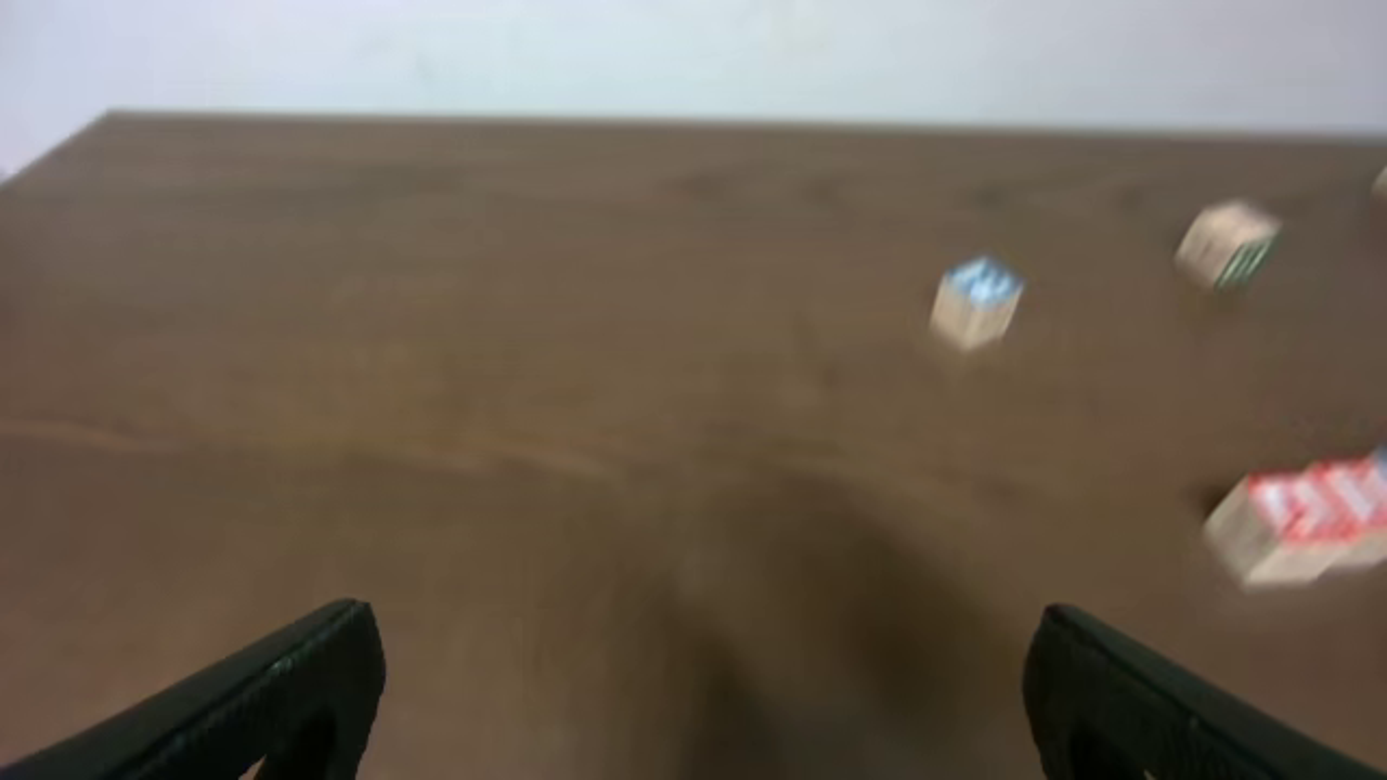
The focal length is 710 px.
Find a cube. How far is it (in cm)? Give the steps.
Position in the image: (1297, 523)
Edges: (1291, 476), (1307, 581)
Apparent size = √((1307 - 1291)² + (581 - 476)²) = 106 px
Physical size ≈ 4.2 cm
Distance from the camera = focal length · physical size / apparent size = 710 · 4.2 / 106 = 28.1 cm
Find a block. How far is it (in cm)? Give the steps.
Position in the image: (980, 289)
Edges: (955, 343), (996, 260)
Apparent size = √((996 - 955)² + (343 - 260)²) = 93 px
Physical size ≈ 4.9 cm
Distance from the camera = focal length · physical size / apparent size = 710 · 4.9 / 93 = 37.4 cm
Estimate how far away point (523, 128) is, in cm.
56.1
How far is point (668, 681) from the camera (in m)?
0.259
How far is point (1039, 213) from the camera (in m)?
0.460
